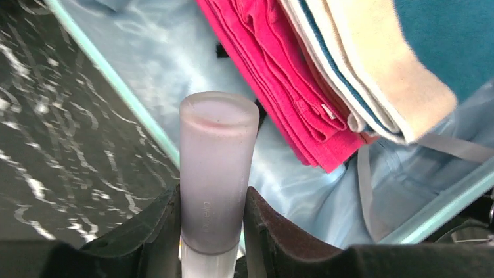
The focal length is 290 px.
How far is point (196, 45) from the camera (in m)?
0.33
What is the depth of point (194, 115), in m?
0.11
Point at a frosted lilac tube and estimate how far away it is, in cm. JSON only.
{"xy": [217, 181], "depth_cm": 11.5}
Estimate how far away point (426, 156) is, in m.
0.35
